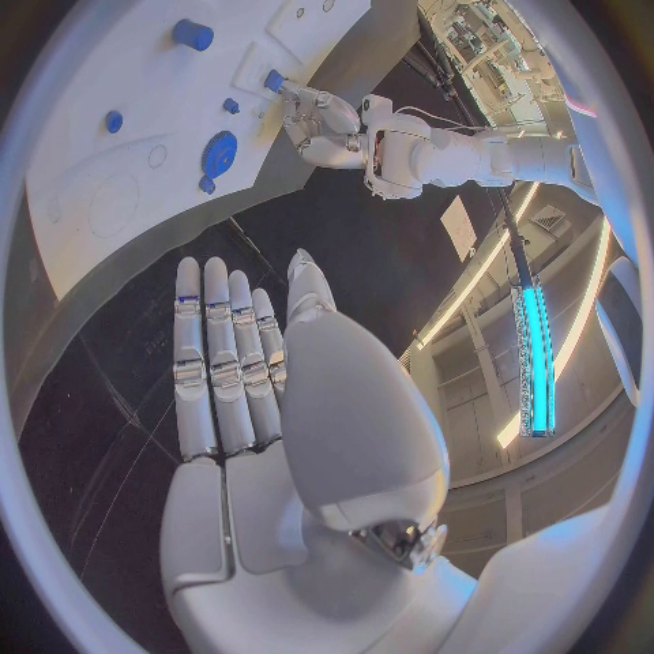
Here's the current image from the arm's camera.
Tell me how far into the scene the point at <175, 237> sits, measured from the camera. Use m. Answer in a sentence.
In camera coordinates, the point at <175, 237> has a depth of 0.228 m.
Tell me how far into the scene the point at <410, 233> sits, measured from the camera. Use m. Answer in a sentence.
In camera coordinates, the point at <410, 233> has a depth of 0.985 m.
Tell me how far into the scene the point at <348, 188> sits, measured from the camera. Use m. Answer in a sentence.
In camera coordinates, the point at <348, 188> has a depth of 0.900 m.
